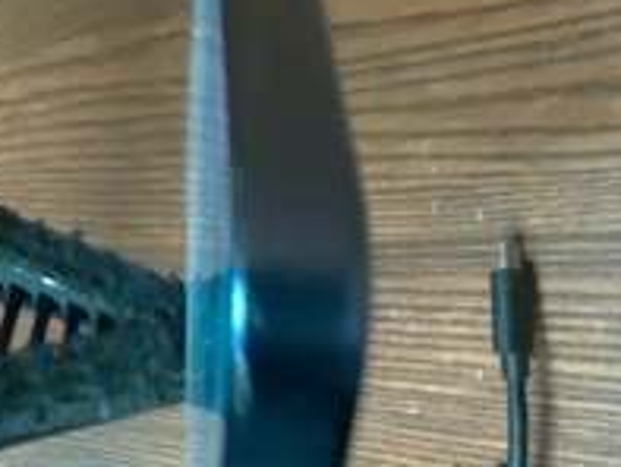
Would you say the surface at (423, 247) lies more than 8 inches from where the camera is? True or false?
true
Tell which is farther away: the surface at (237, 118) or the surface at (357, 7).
the surface at (357, 7)
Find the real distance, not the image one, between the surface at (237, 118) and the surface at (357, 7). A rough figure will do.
8 inches
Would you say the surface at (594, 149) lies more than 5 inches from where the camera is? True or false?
true
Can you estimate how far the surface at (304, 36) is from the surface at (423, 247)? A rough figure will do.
8 inches
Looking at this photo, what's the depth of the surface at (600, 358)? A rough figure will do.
10 inches
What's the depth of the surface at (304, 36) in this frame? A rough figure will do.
3 inches
